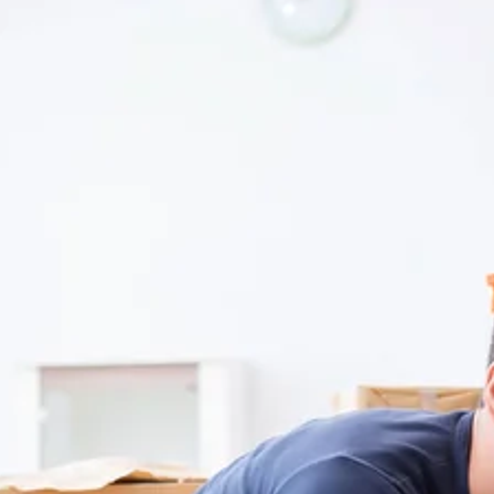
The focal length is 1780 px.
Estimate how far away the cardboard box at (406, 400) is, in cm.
231.8
